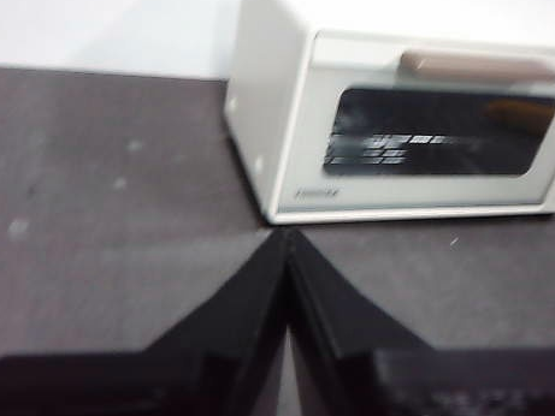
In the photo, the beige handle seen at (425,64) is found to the right of the gripper.
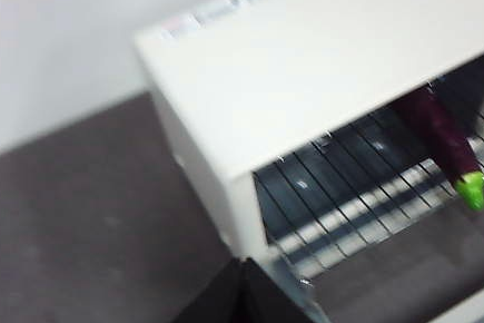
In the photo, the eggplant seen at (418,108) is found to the right of the gripper.
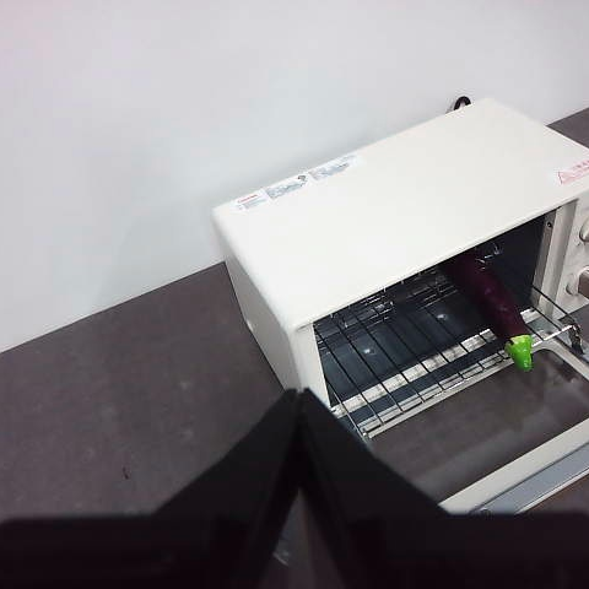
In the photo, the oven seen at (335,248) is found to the right of the gripper.
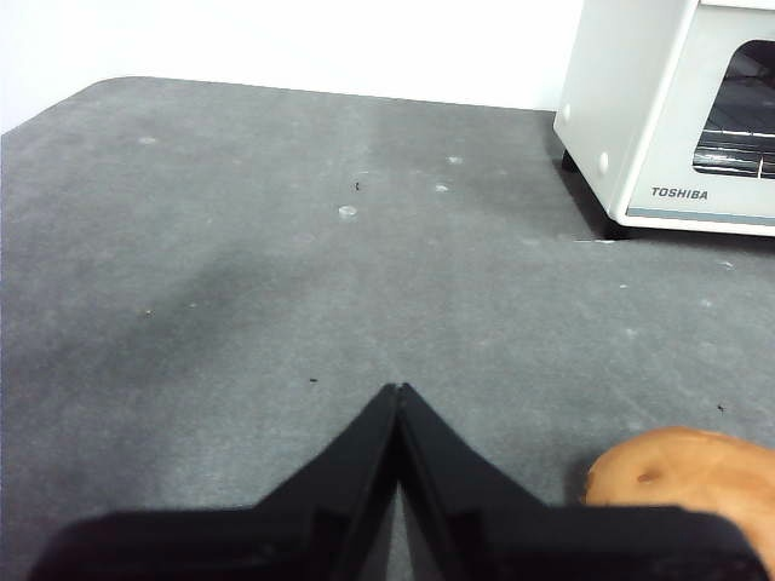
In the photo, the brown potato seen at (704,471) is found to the right of the gripper.
